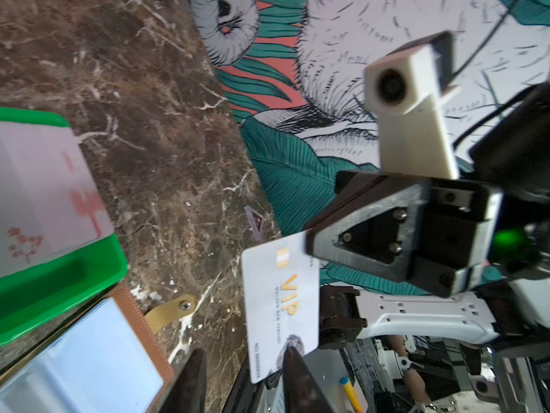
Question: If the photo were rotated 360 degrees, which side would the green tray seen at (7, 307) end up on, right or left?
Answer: left

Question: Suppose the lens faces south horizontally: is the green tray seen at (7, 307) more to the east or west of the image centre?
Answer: east

